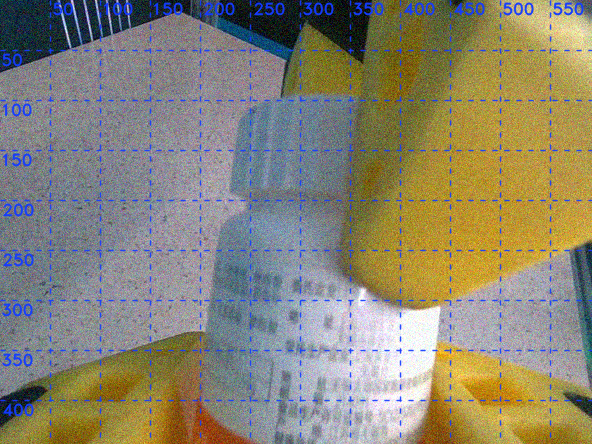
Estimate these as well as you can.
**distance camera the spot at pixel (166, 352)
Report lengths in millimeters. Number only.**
72

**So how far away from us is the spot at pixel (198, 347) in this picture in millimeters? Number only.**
78

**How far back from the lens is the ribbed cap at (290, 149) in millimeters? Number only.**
57

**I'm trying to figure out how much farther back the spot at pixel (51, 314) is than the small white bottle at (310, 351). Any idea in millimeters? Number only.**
206

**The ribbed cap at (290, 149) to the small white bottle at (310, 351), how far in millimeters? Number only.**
31

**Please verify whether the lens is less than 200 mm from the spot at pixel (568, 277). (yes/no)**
No.

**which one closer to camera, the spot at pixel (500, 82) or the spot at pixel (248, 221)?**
spot at pixel (500, 82)

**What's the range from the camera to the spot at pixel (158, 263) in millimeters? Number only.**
306

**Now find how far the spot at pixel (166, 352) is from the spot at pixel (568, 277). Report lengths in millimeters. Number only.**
494

